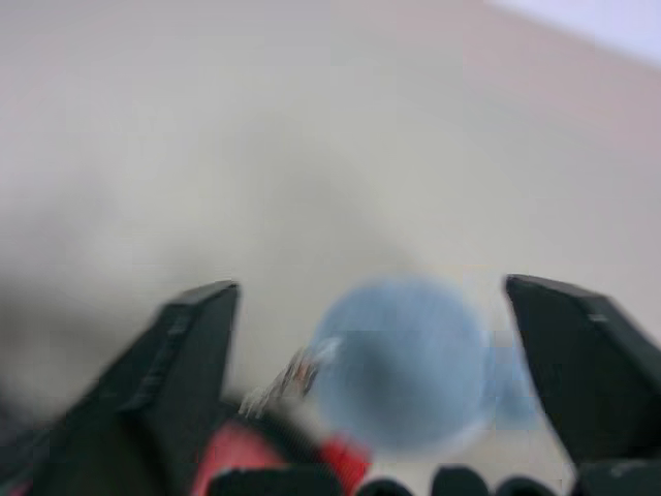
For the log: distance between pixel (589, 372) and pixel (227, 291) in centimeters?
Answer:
7.8 cm
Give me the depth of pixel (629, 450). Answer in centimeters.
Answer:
6.7 cm
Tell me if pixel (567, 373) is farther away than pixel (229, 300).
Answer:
No
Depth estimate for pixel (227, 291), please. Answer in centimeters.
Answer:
10.1 cm
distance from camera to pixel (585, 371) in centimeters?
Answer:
7.5 cm
